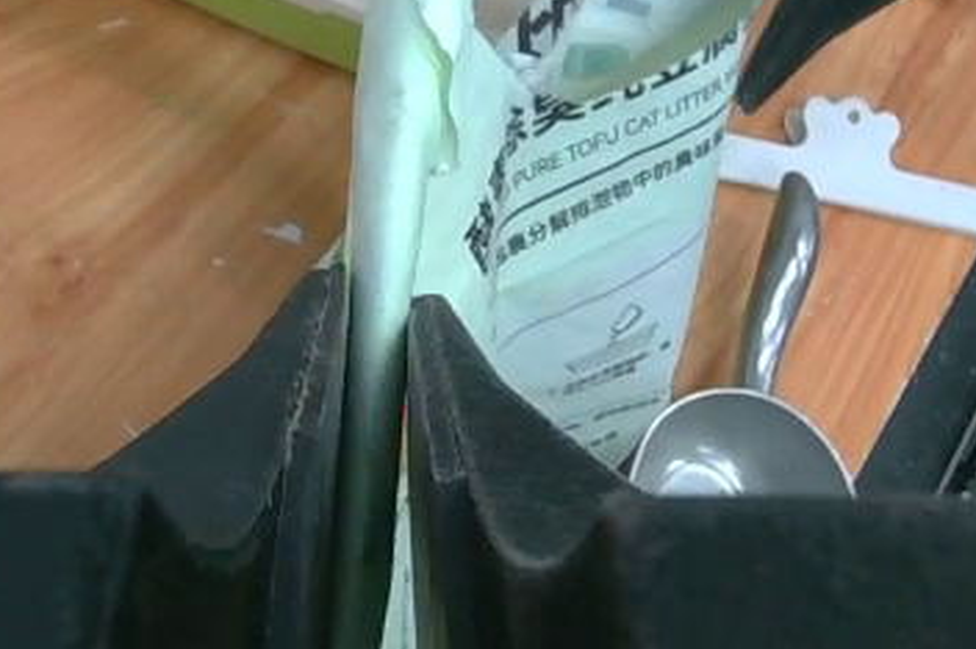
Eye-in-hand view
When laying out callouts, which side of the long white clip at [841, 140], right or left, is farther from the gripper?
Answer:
right
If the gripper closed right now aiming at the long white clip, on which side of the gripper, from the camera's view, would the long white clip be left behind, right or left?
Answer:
right
